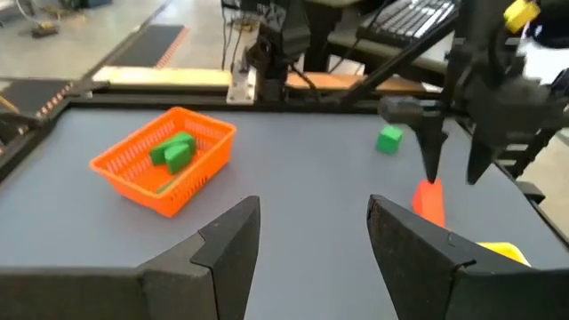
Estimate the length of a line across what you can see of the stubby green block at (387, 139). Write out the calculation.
Real size ≈ 3.4 cm
Edge pixels: (378, 136), (399, 143)
Apparent size = √((399 − 378)² + (143 − 136)²) = 22 px
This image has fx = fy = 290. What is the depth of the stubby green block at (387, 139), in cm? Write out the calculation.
Distance = focal length × real size ÷ apparent size = 290 × 3.4 ÷ 22 = 44.8 cm
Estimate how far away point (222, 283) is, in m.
0.065
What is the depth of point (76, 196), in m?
0.373
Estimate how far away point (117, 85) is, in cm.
55.9
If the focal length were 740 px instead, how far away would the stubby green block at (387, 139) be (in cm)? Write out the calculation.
Distance = focal length × real size ÷ apparent size = 740 × 3.4 ÷ 22 = 114.4 cm
